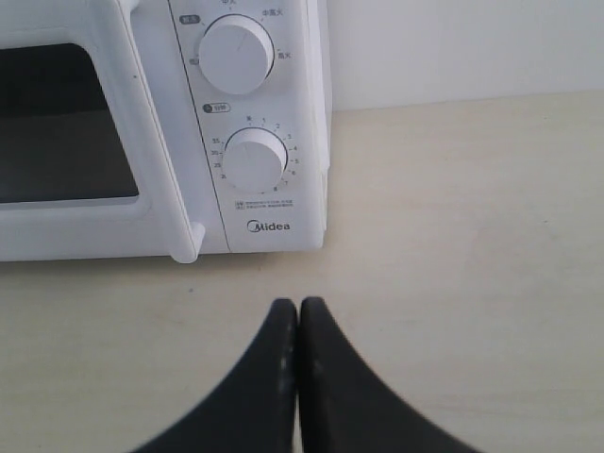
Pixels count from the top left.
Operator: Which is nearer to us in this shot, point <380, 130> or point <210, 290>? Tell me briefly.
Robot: Going with point <210, 290>.
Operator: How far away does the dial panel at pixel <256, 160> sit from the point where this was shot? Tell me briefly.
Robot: I'd estimate 33 centimetres.
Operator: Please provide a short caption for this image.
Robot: White Midea microwave on a pale surface
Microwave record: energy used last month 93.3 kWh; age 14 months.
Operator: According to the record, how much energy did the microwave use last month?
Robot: The microwave used 93.3 kWh of energy last month.
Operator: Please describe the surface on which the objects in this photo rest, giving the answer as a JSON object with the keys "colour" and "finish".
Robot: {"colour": "light beige", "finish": "smooth, with a faint grain"}
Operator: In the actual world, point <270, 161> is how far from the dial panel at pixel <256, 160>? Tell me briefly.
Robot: About 1 centimetre, straight-line.
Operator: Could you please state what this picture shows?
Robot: The picture shows part of a white Midea microwave with two round dials, standing on a pale surface, with a dark pointed gripper at the bottom edge of the view.
